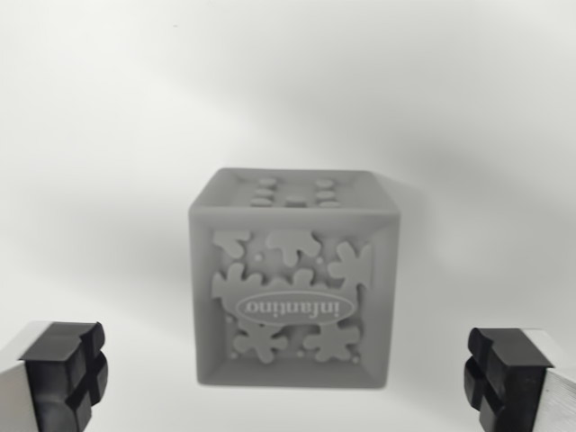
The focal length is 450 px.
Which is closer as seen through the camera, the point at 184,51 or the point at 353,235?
the point at 353,235

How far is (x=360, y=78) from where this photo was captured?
0.159 metres

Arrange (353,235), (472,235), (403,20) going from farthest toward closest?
(472,235), (403,20), (353,235)

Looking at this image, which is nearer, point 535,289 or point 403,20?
point 403,20

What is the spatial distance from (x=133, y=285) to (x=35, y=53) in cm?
9.1

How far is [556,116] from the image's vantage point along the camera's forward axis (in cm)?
16.2

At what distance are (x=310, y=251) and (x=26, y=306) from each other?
0.132 metres

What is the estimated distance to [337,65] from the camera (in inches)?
6.23

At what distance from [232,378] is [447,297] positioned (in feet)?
0.311

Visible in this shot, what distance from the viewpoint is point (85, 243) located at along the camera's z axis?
17.8 centimetres

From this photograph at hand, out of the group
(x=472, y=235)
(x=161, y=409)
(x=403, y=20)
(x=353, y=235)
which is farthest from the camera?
(x=161, y=409)

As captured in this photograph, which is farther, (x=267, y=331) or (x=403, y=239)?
(x=403, y=239)

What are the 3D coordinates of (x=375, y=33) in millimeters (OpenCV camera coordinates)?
(27, -62, 155)

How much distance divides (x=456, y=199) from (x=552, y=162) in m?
0.036

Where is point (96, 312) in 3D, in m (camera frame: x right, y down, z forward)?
(-0.080, 0.039, 0.186)

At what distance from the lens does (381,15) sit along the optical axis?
15.4cm

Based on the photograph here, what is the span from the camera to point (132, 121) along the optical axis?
0.165m

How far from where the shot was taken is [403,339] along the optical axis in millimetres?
187

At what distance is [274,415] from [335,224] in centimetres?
11.6

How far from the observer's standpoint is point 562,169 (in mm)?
167

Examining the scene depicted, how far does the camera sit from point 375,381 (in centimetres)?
13.2

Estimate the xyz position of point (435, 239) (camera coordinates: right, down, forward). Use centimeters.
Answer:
(5.4, 0.9, 17.5)

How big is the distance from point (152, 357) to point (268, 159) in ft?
0.318
